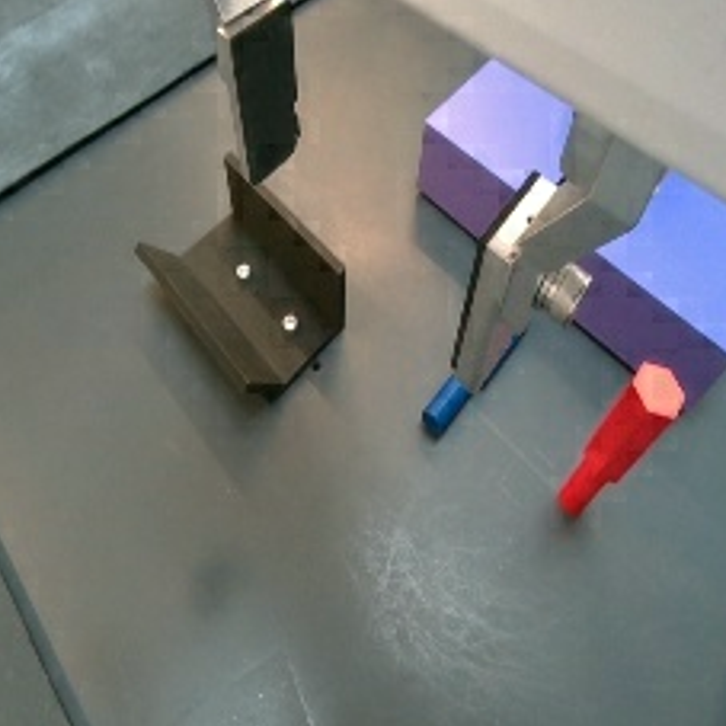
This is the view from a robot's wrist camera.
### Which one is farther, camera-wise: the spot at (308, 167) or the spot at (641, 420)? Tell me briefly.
The spot at (308, 167), it's more distant.

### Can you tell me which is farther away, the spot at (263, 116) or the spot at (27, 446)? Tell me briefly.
The spot at (27, 446) is further away.

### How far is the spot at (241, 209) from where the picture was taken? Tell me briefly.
Maybe 37.5 cm.

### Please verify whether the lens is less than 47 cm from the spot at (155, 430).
yes

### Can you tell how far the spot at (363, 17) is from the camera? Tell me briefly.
Maybe 52.8 cm.

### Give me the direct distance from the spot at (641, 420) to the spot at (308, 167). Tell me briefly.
29.9 cm or so.

